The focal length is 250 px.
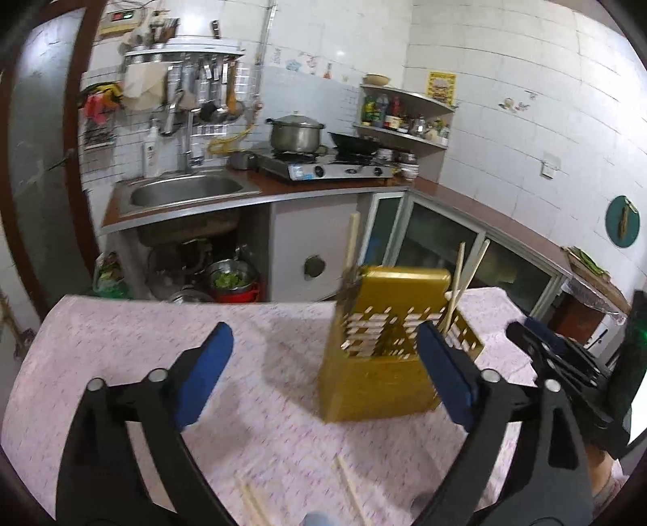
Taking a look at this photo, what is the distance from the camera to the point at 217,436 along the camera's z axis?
201mm

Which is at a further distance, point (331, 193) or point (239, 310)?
point (331, 193)

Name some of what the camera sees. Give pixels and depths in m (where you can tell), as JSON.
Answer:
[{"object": "sink", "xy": [186, 194], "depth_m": 0.875}, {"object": "gold slotted utensil holder", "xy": [380, 356]}, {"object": "wooden-handled fork", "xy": [351, 259]}, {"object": "pot", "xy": [297, 133], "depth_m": 1.008}, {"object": "table", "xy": [141, 348], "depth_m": 0.269}]

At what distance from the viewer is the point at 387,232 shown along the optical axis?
5.023 ft

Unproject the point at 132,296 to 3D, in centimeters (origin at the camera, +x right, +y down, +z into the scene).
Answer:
(-65.7, 13.4, 67.0)

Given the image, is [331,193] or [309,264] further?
[309,264]

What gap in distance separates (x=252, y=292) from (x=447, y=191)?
4.803 ft

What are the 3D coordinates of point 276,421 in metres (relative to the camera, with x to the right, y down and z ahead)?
(-0.052, 0.184, 0.234)

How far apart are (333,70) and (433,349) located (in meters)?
1.762

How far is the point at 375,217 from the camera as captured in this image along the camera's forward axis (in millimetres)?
1355

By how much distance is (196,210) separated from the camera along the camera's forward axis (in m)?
0.695

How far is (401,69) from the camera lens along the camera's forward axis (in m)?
1.631

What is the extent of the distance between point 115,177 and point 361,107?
166.7cm

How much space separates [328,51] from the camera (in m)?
1.200

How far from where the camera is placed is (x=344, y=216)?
1.284m

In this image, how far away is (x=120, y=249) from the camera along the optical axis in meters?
0.568

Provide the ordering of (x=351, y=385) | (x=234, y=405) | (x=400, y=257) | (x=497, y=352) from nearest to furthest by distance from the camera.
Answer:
(x=351, y=385)
(x=234, y=405)
(x=497, y=352)
(x=400, y=257)

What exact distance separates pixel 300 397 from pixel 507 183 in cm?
184.8
